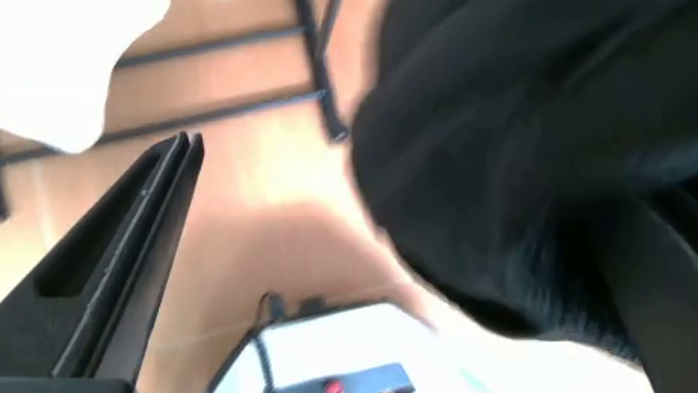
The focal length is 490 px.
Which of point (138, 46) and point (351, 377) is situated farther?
point (138, 46)

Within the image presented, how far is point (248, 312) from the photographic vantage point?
111.5 cm

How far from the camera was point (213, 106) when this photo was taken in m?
1.137

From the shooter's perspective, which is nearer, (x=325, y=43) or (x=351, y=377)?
(x=351, y=377)

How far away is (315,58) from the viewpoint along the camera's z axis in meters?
1.156

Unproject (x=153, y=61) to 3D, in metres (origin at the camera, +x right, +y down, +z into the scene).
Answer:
(-0.449, -0.311, 1.117)

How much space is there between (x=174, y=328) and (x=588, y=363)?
3.218 feet

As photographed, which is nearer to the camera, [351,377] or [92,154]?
[351,377]

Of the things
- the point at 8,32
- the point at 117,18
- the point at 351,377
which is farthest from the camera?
the point at 351,377

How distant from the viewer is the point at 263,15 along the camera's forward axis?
1.178 meters

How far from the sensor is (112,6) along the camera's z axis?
0.694 m

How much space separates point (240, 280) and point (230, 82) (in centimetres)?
45.6

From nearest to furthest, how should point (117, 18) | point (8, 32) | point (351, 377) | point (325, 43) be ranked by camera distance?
1. point (8, 32)
2. point (117, 18)
3. point (351, 377)
4. point (325, 43)

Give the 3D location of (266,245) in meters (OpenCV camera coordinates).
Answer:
(-0.186, 0.109, 1.132)

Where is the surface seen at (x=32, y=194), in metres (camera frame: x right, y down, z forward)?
(-0.685, -0.005, 1.061)

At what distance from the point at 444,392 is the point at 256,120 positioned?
699 mm

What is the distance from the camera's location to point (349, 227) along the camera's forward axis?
3.828 feet

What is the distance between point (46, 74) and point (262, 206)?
583mm

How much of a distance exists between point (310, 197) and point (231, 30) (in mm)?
438

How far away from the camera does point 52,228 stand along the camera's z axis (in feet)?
3.477

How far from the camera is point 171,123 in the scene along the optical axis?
3.633 ft

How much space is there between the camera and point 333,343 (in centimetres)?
88.7

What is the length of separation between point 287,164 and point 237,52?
0.292 meters
